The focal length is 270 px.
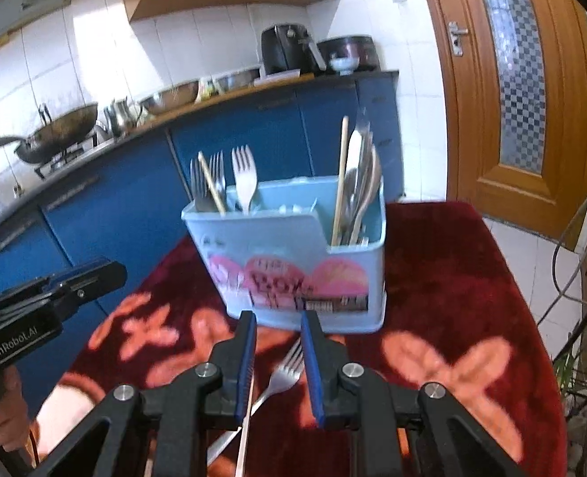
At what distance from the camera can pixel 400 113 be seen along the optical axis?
1408mm

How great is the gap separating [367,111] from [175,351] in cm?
128.4

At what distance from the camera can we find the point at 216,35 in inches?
42.08

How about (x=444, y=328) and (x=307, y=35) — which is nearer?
(x=444, y=328)

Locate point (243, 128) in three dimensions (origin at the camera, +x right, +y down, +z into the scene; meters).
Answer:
(-0.151, -0.343, 0.787)

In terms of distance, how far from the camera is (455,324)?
0.25 m

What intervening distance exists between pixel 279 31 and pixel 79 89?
903 millimetres

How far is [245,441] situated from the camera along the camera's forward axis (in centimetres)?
17.7

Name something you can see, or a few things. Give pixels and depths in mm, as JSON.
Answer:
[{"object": "fork", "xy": [283, 379], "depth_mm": 235}]

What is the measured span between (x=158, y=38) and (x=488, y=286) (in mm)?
1434

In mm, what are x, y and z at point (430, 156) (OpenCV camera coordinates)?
(809, -489, 1423)

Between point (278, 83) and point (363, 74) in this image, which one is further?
point (363, 74)

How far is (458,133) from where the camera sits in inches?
47.52

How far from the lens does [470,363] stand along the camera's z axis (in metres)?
0.20

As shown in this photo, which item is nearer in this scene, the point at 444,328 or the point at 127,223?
the point at 444,328

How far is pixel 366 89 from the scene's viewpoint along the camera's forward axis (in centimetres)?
114.9

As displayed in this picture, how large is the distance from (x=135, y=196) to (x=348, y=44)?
48.45 inches

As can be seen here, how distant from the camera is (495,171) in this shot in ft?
3.75
